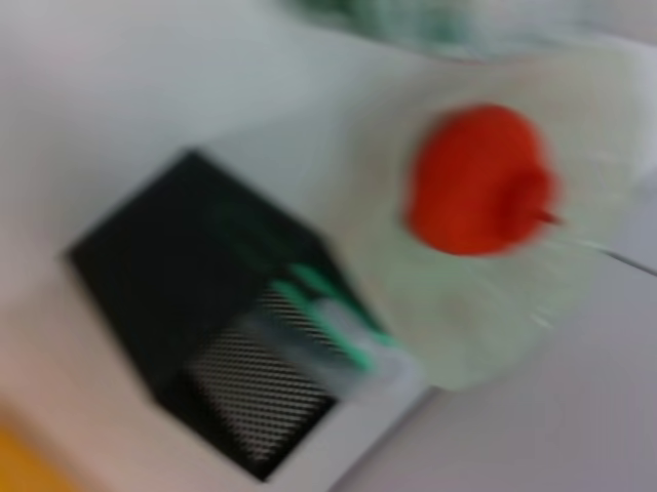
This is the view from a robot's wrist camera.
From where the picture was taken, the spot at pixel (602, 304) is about 47.0 centimeters away.
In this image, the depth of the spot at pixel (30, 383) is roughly 27.6 centimeters.
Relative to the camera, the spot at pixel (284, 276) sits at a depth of 20.2 centimeters.
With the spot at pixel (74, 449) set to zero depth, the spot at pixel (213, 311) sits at -10.2 centimeters.
